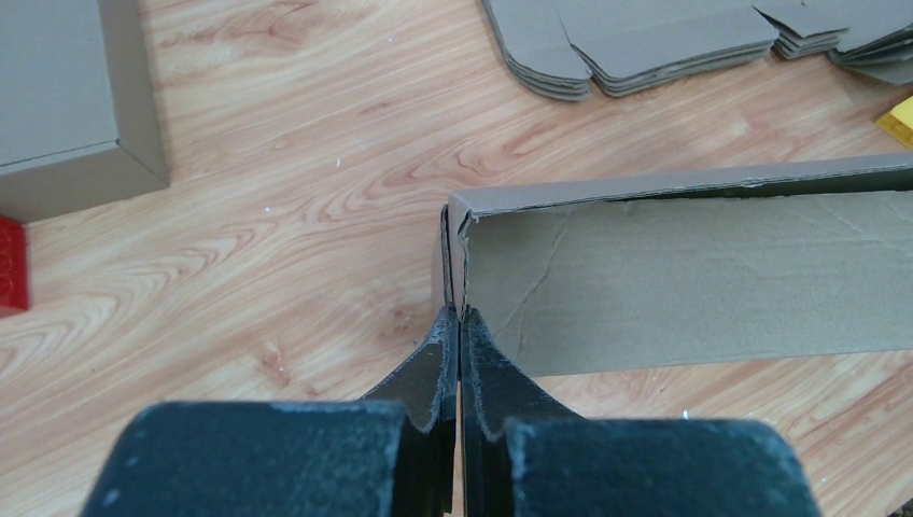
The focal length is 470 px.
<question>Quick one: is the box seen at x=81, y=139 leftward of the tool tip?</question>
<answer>yep</answer>
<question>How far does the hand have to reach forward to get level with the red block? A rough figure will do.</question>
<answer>11 cm</answer>
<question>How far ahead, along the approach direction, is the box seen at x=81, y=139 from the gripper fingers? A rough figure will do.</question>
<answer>16 cm</answer>
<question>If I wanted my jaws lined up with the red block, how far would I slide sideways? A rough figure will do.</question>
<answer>30 cm to the left</answer>
